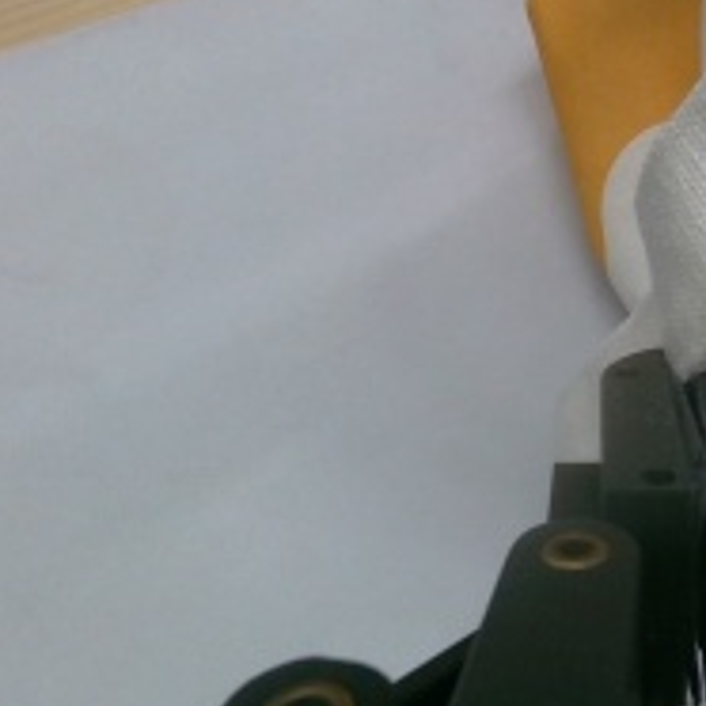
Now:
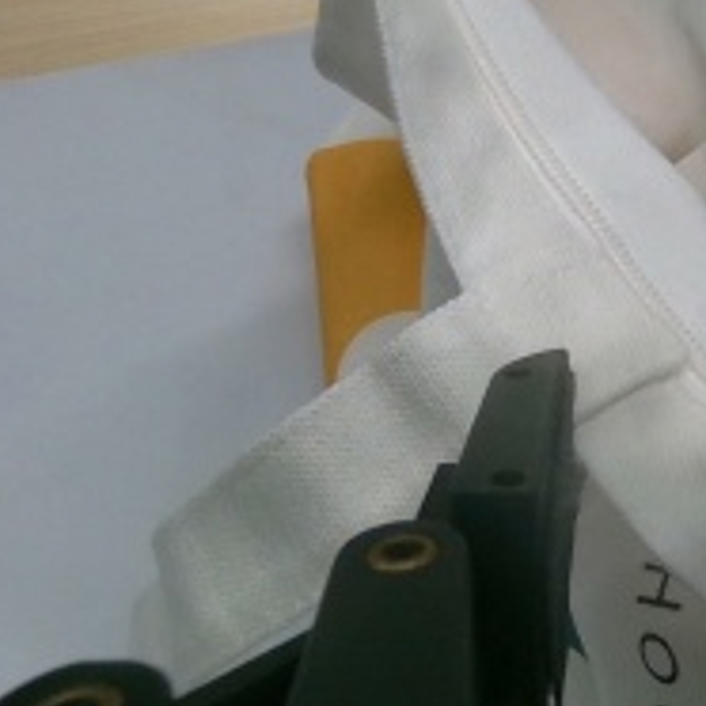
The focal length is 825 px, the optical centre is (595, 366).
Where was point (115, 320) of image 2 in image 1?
[355, 197]
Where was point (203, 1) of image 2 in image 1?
out of view
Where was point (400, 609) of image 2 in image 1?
on the gripper
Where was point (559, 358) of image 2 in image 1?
moved
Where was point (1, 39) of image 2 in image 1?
out of view
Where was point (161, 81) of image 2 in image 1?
out of view
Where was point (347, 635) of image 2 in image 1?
on the gripper
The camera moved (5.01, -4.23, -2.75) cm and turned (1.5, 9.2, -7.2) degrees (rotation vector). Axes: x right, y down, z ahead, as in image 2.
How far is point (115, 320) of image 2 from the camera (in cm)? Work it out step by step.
In image 1: (355, 197)
Lens distortion: small
With the camera's turn undone = (355, 197) rotated by (-1.5, -9.2, 7.2) degrees = (229, 171)
Disparity in y = 171 - 320 = -149 px
Pixels from centre = 171 - 366 = -195 px
Depth = (focal length * move down - pixels from centre * move ahead) / disparity = (825 * (-4.23) - (-195) * (-2.75)) / (-149) = (-3489.75 - 536.25) / (-149) = -4026 / (-149) = 27.0 cm
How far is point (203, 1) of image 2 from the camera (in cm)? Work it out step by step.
In image 1: out of view, so can't triangulate
Estimated depth ~ 34.1 cm
